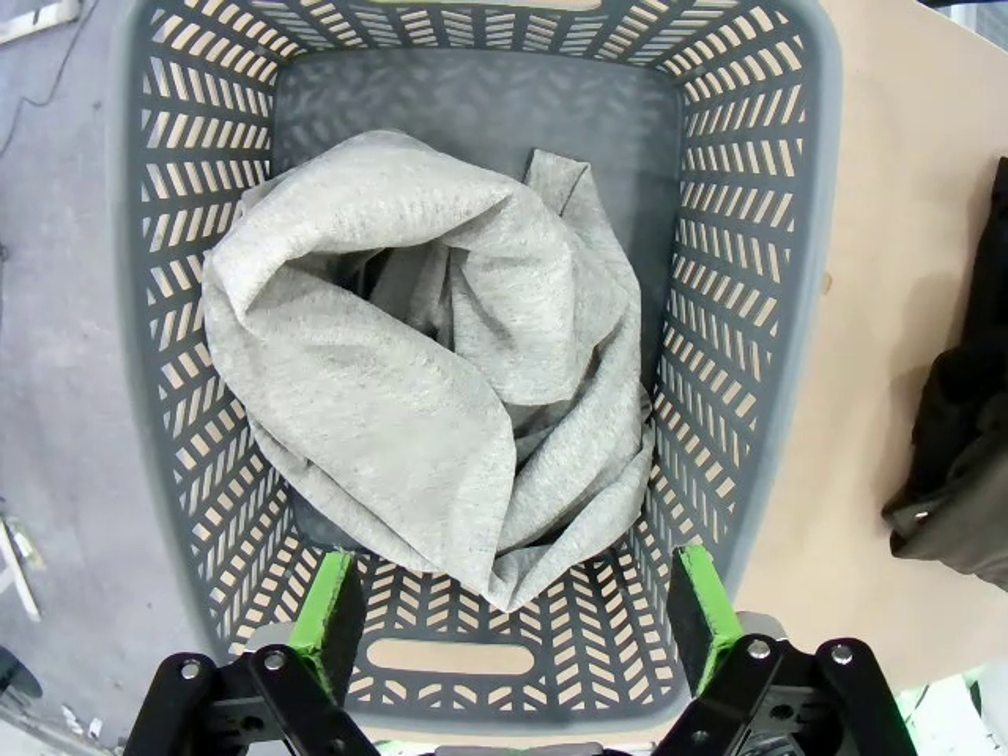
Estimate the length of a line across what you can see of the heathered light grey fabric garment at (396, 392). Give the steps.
True size ≈ 18.4 cm
Edge pixels: (269, 460), (630, 269)
Size in the image = √((630 − 269)² + (460 − 269)²) = 408 px
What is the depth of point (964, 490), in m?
0.249
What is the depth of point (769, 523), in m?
0.342
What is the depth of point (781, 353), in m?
0.169
